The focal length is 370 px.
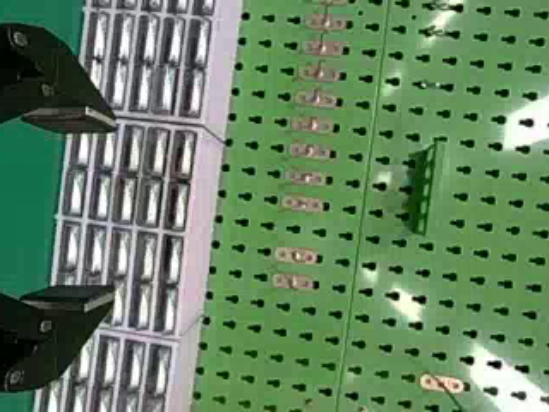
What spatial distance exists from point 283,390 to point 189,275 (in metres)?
0.309

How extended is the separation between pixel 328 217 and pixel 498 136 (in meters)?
0.346

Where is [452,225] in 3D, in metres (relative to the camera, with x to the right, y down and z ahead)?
(0.329, 0.037, 0.685)

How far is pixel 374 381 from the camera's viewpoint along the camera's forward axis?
2.282ft

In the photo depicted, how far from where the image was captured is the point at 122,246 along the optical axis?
22.70 inches

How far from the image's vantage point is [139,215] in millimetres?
572

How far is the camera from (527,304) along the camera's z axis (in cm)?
67.4

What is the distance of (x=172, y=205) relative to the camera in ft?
1.868

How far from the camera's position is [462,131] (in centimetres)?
68.8

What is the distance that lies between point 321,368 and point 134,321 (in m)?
0.358

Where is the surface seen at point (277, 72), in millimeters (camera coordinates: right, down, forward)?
(5, -257, 718)

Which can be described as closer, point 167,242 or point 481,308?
point 167,242

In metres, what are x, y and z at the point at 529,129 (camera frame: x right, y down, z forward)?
(0.467, -0.140, 0.676)

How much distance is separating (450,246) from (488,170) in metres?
0.157

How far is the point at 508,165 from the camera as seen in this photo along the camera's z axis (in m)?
0.680

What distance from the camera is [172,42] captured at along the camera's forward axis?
0.573m

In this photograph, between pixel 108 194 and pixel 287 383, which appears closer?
pixel 108 194

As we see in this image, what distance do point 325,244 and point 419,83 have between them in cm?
35.6

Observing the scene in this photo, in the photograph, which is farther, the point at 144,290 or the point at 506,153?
the point at 506,153

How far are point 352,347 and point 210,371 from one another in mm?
281

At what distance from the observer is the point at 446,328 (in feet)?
2.282
